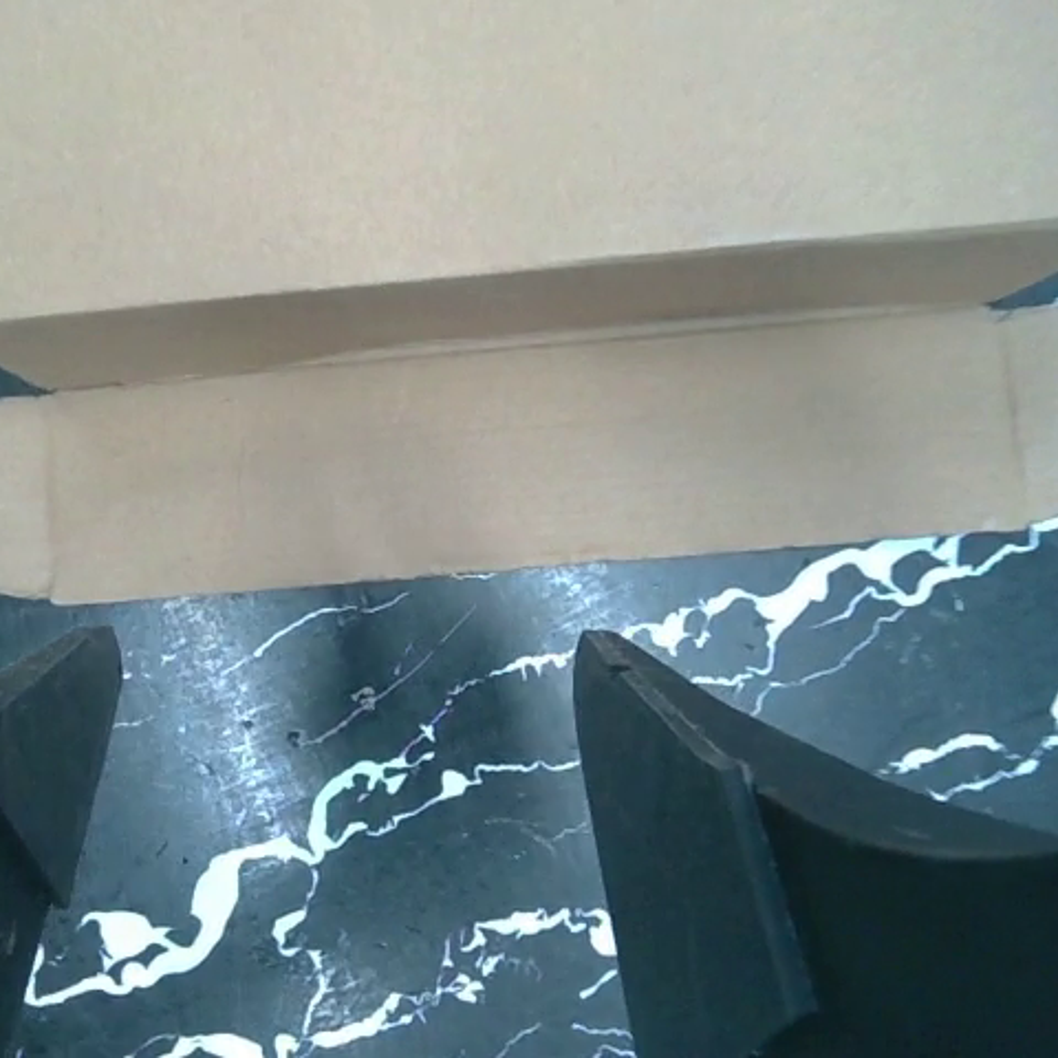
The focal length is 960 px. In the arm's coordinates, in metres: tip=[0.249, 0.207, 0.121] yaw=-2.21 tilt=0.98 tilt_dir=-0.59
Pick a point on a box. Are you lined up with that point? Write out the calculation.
Box: at (536, 155)
Going straight down, the gripper lands at: (380, 646)
Offset right in the picture ≈ 0.037 m
Offset up in the picture ≈ 0.101 m
Picture right, in the arm's axes = (cos(yaw), sin(yaw)) = (cos(-2.21), sin(-2.21)) = (-0.597, -0.803)
Picture up, in the arm's axes = (-sin(yaw), cos(yaw)) = (0.803, -0.597)
Move = offset right × picture right + offset up × picture up = 0.037 × (-0.597, -0.803) + 0.101 × (0.803, -0.597) = (0.059, -0.090) m
New position = tip + move = (0.249, 0.207) + (0.059, -0.090) = (0.308, 0.117) m
Distance to move = √(0.059² + (-0.090)²) = 0.108 m
Lined up (within 0.02 m)? 0.108 ≥ 0.02, so no
